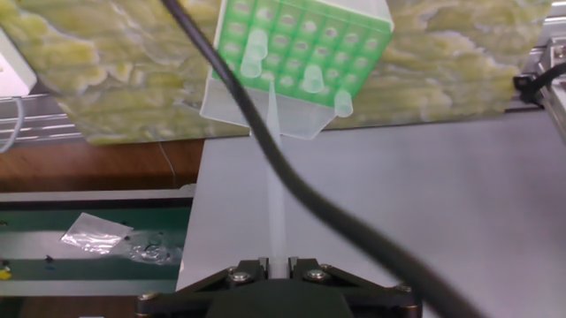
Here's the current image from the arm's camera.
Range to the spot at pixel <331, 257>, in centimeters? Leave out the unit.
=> 61.3
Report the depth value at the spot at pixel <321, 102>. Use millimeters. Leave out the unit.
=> 343
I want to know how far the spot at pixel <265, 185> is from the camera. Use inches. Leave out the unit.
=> 26.3
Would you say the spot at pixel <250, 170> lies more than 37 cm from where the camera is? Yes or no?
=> yes
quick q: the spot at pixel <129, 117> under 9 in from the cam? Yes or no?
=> no
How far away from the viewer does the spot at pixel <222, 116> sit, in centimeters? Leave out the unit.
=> 41.6
